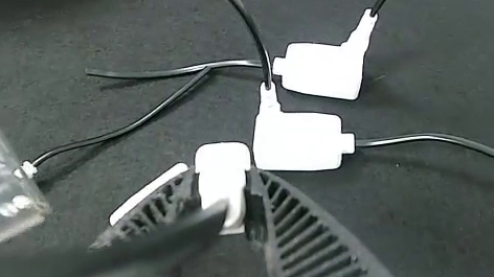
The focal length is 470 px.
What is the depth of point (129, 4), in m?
0.374
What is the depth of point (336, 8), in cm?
34.8
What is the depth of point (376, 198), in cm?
25.4
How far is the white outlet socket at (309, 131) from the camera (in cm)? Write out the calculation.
Actual size ≈ 5.6 cm
Edge pixels: (254, 125), (354, 137)
Size in pixels = sqrt((354 - 254)^2 + (137 - 125)^2) = 101 px
Depth = focal length * actual size / size in pixels = 470 * 5.6 / 101 = 26.1 cm
